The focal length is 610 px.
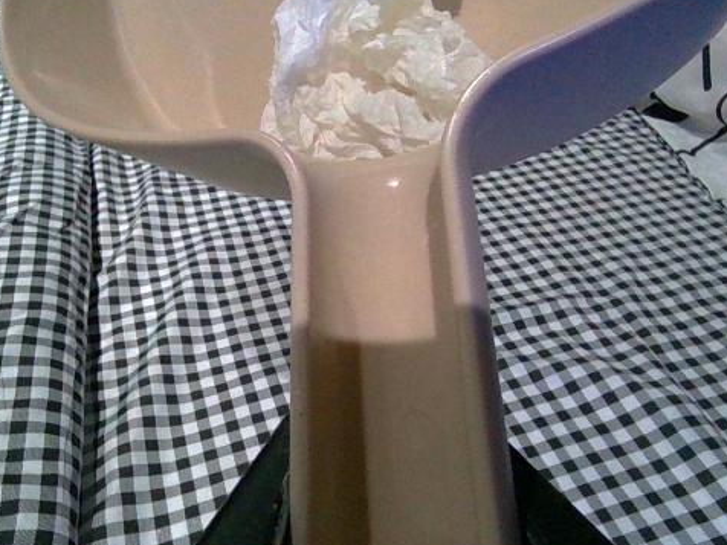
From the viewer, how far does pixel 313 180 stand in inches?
4.11

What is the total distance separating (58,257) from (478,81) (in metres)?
0.530

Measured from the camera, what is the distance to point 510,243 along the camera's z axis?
68.5cm

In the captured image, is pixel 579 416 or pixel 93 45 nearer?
pixel 93 45

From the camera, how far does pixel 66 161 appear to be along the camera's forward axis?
0.689 meters

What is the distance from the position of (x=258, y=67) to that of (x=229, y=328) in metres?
0.388

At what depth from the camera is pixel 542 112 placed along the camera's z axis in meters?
0.110

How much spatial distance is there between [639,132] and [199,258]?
65.2 cm

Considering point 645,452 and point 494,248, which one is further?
point 494,248

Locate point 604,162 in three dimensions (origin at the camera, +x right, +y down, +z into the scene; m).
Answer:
(0.319, -0.145, 0.835)

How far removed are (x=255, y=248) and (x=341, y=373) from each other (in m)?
0.572

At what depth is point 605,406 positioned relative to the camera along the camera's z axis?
49.7 cm

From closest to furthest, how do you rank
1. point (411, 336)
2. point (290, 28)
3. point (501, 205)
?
point (411, 336)
point (290, 28)
point (501, 205)

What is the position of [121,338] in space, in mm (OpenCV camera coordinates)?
(-220, 60, 540)

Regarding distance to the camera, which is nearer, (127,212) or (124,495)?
(124,495)

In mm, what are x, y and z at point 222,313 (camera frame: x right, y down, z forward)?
(-134, 39, 569)

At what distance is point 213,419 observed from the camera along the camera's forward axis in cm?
47.5

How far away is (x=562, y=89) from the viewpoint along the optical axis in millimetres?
106

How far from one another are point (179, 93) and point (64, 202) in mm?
483

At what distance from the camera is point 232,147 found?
107mm

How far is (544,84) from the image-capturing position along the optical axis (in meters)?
0.103

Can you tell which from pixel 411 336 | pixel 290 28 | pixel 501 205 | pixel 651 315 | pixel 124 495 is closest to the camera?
pixel 411 336

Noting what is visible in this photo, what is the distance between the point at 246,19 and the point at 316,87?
5.6 cm
